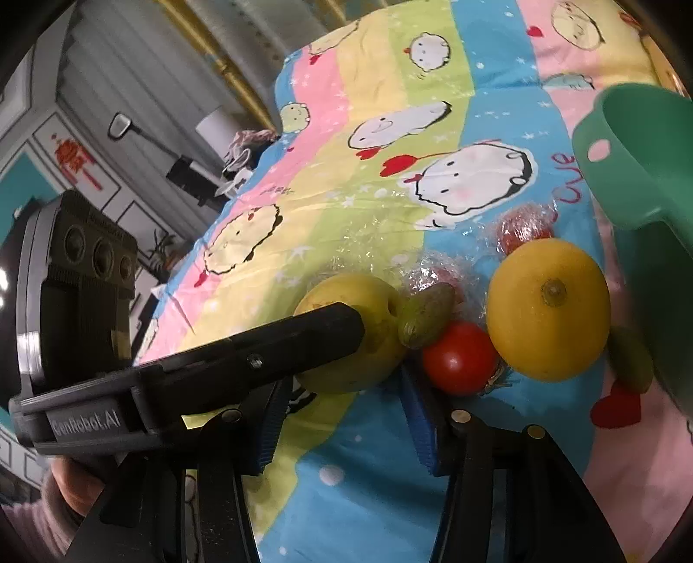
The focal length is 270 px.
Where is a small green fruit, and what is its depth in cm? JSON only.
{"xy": [426, 315], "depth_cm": 9.5}
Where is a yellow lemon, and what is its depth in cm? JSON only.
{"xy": [547, 309], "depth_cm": 6.0}
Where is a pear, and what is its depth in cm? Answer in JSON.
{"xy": [372, 304], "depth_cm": 10.6}
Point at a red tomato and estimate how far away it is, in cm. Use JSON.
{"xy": [459, 357], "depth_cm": 9.2}
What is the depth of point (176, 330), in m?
0.30
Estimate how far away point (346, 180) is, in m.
0.28
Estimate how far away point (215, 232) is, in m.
0.41
